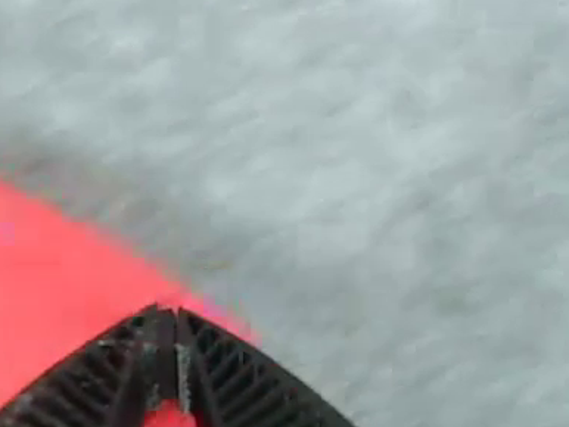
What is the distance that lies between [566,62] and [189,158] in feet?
0.360

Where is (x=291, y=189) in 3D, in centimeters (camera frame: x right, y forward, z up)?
(0.2, 17.9, 0.6)

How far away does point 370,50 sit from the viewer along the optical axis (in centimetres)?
18.1

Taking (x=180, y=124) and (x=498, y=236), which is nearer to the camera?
(x=180, y=124)

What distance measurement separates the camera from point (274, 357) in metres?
0.183

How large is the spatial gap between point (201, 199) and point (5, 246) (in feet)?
0.163

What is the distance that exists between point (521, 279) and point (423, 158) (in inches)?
1.91

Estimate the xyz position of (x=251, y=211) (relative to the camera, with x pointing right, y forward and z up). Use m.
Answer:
(-0.009, 0.176, 0.001)

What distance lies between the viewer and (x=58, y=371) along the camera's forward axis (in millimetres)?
106

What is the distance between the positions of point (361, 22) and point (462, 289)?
8.0cm

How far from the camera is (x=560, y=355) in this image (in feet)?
0.696

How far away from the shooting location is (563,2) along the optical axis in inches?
7.68

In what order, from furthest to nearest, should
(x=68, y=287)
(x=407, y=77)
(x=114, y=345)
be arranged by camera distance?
(x=407, y=77), (x=68, y=287), (x=114, y=345)

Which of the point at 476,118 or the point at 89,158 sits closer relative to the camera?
the point at 89,158

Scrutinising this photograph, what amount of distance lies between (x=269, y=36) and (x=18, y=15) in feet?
0.200

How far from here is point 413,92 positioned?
18.6 cm

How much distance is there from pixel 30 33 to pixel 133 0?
0.026m

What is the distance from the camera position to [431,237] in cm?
19.3

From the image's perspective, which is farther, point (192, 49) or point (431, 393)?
point (431, 393)

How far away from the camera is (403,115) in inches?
7.32

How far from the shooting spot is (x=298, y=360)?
0.186 meters

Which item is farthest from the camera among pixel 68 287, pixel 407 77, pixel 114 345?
pixel 407 77

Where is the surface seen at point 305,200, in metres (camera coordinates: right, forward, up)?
(0.006, 0.181, 0.003)
